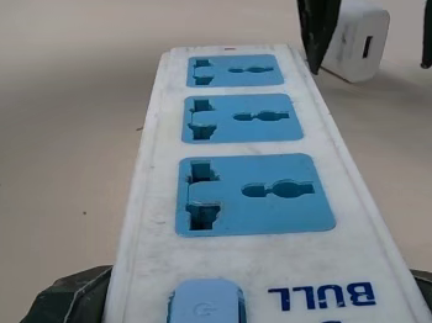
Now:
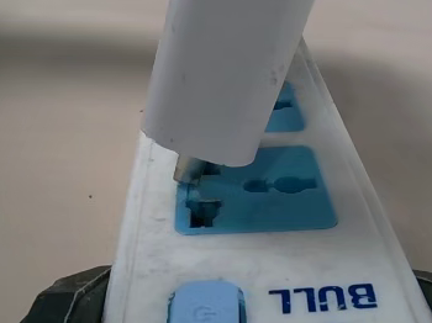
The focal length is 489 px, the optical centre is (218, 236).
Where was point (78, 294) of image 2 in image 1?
on the gripper
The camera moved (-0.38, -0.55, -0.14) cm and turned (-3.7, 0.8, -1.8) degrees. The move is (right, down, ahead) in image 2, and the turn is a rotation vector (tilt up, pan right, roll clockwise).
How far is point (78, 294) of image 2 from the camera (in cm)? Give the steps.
In image 1: it moves with the camera, so can't triangulate
Depth ≈ 7.4 cm
